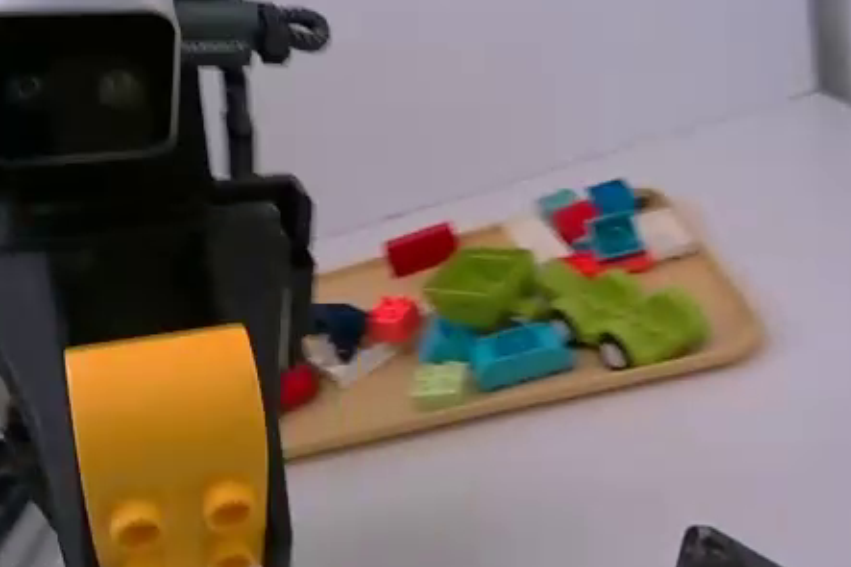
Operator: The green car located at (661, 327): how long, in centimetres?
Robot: Probably 6.5 centimetres.
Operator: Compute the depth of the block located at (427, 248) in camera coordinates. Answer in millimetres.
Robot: The depth is 678 millimetres.
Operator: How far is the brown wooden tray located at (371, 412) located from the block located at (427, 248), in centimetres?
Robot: The distance is about 20.9 centimetres.
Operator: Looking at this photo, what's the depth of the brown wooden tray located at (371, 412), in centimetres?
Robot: I'd estimate 52.0 centimetres.
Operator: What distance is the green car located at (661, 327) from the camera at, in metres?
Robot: Around 0.455 metres.
